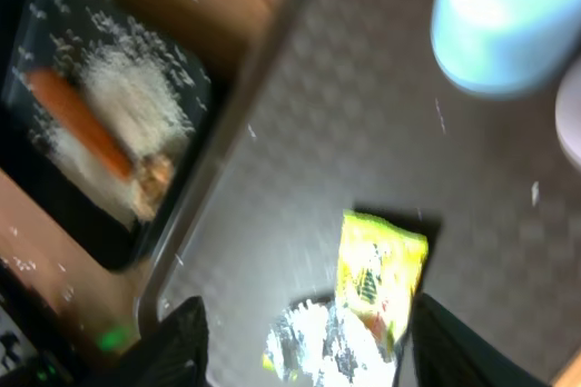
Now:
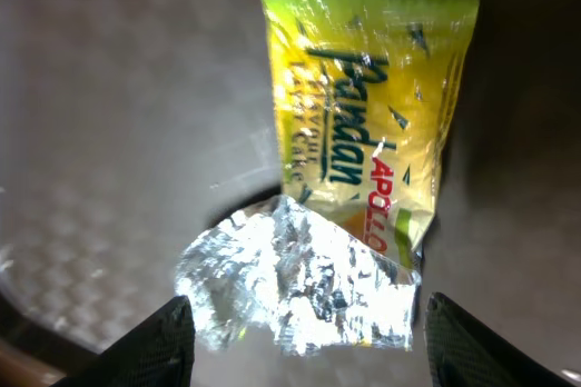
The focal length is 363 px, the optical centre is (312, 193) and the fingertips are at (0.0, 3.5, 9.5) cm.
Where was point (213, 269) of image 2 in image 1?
[288, 334]
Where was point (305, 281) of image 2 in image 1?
[337, 352]
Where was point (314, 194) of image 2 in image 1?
[351, 304]
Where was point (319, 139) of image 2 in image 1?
[358, 278]
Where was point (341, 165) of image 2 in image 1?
[366, 292]
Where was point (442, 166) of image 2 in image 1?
[418, 301]
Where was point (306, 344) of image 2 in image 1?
out of view
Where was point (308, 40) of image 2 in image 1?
[361, 236]
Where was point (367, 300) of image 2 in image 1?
[367, 367]
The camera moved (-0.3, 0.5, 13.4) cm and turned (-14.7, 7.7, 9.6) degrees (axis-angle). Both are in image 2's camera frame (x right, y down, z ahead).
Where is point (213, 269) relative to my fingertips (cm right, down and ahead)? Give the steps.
Match in image 1: (288, 334)
Lens distortion: small
Without the rotation = (288, 334) rotated by (14.7, -7.7, -9.6) degrees = (257, 242)
Parallax in x = 257 - 213 = 44 px
Pixels from centre = 257 - 312 = -55 px
Depth = (focal length × move right - pixels from centre × move ahead) / parallax = (363 × (-0.3) - (-55) × 13.4) / 44 = (-108.9 - (-737)) / 44 = 628.1 / 44 = 14.3 cm
Right of the camera = (x - centre x) × depth / focal length = (213 - 312) × 14.3 / 363 = -3.9 cm
Down from the camera = (y - centre y) × depth / focal length = (269 - 193) × 14.3 / 363 = 3.0 cm
Offset = (right, down, depth) - fingertips = (-3.9, 3.0, 14.3) - (0.0, 3.5, 9.5) = (-3.9, -0.5, 4.8) cm
Between the fingers? no
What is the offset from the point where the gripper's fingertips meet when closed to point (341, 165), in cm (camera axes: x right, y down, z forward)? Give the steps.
Match in image 1: (366, 292)
Lens distortion: small, but the shift is too small to rely on once the turn is undone
Estimated depth ≈ 10.6 cm
Right of the camera = (x - centre x) × depth / focal length = (341 - 312) × 10.6 / 363 = 0.8 cm
Down from the camera = (y - centre y) × depth / focal length = (165 - 193) × 10.6 / 363 = -0.8 cm
Offset = (right, down, depth) - fingertips = (0.8, -0.8, 10.6) - (0.0, 3.5, 9.5) = (0.8, -4.3, 1.1) cm
Between the fingers? no
